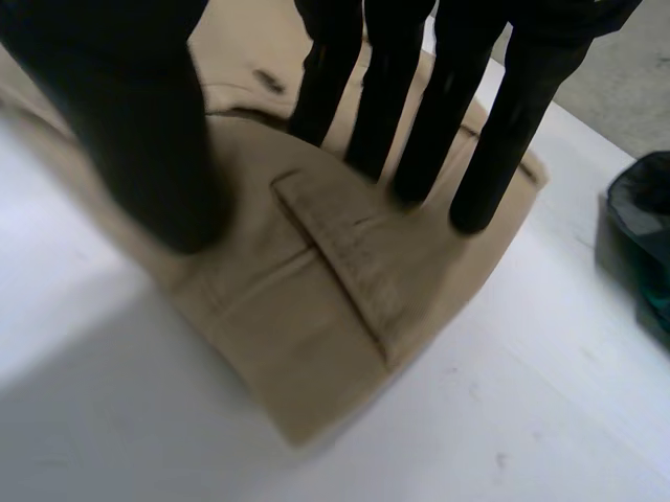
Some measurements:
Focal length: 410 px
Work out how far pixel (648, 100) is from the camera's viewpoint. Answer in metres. 0.541
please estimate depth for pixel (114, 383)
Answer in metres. 0.108
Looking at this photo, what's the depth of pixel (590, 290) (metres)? 0.251
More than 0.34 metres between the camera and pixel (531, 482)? no
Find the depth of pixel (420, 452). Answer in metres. 0.132
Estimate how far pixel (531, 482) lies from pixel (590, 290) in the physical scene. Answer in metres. 0.151
